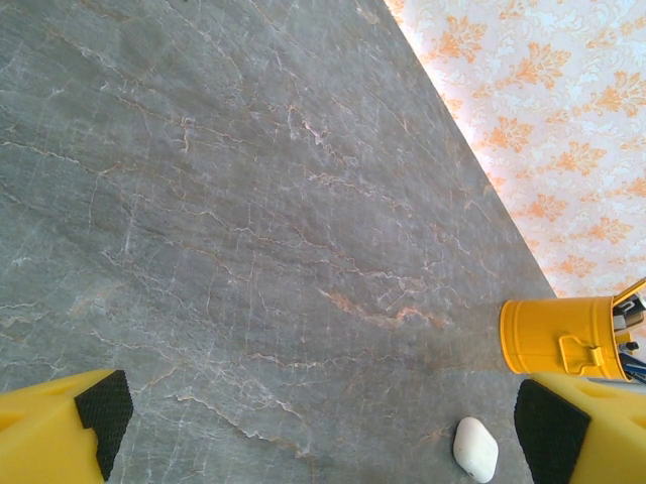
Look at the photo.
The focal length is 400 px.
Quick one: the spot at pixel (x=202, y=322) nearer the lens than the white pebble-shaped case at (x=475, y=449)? yes
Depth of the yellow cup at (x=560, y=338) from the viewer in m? 0.427
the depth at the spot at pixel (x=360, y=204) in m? 0.329
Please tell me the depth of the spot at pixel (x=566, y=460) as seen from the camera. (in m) 0.077
